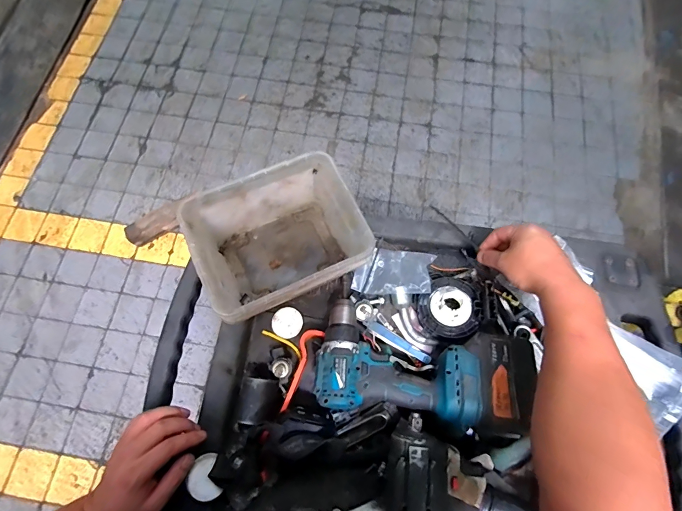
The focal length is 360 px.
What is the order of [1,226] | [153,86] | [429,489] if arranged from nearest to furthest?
[429,489]
[1,226]
[153,86]

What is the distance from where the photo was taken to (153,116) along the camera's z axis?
186.7cm

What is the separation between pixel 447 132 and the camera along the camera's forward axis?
1834mm

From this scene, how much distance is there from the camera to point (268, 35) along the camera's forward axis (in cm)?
204.3

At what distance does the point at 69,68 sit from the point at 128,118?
19.95 inches

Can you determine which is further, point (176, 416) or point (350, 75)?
point (350, 75)

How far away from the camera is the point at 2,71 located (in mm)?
2028

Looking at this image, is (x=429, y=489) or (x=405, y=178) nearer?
(x=429, y=489)

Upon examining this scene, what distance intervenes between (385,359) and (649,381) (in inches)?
13.79

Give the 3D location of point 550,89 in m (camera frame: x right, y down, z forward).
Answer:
(1.152, -0.911, 1.960)

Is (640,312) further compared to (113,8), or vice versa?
(113,8)

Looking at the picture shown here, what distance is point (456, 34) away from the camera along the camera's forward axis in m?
2.057

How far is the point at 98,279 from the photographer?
1582 millimetres

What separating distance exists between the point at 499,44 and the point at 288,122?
1.300m

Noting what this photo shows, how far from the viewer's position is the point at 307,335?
511 mm

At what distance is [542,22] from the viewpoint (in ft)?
6.938

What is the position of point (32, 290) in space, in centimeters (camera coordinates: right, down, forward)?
(-135.6, 15.6, 157.0)

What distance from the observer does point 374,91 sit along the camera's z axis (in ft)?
6.270

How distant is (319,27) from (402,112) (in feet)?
2.510

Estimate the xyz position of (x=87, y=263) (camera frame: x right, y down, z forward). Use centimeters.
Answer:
(-114.4, 3.6, 160.9)

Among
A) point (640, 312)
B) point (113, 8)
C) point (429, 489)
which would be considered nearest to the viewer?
point (429, 489)

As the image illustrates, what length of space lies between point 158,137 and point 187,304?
161.7cm

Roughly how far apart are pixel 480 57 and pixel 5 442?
111.99 inches
